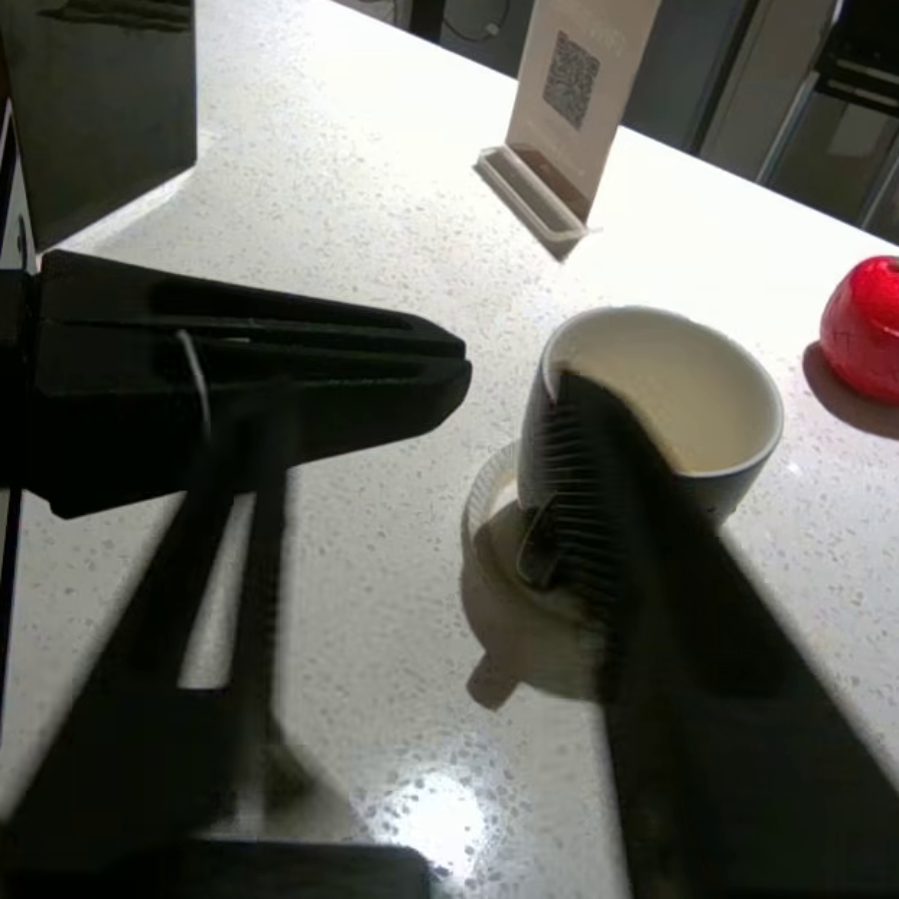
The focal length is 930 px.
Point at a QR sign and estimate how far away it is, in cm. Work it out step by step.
Position in the image: (576, 67)
Opposite edges: (562, 115), (579, 45)
Size in the image = √((579 - 562)² + (115 - 45)²) = 72 px
Real size ≈ 4.1 cm
Distance from the camera = focal length · real size / size in the image = 930 · 4.1 / 72 = 53.0 cm
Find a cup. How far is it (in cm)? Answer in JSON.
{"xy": [691, 384], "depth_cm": 36.7}
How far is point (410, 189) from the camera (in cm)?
60.1
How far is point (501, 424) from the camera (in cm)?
46.4
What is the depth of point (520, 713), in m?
0.359
